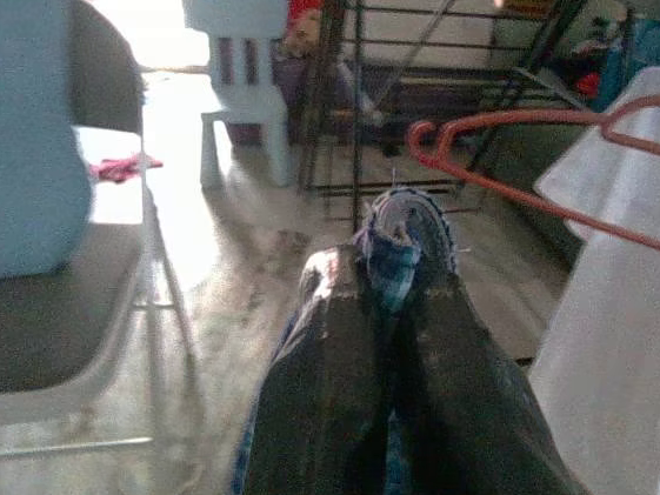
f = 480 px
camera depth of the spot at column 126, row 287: 62.3 cm
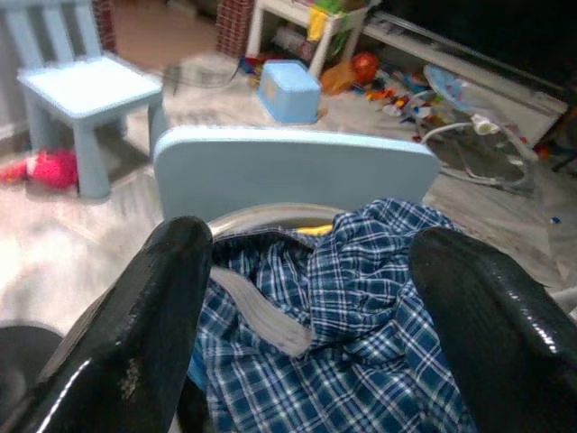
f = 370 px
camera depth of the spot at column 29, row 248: 91.0 cm
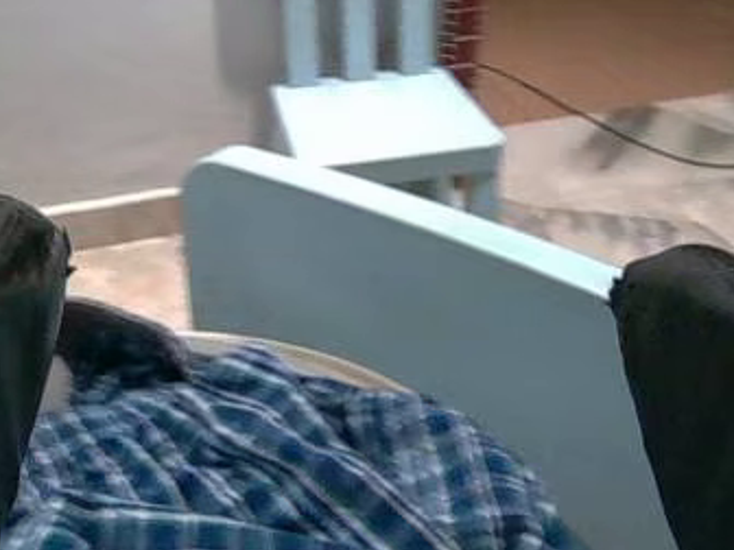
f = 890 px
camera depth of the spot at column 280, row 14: 126.0 cm
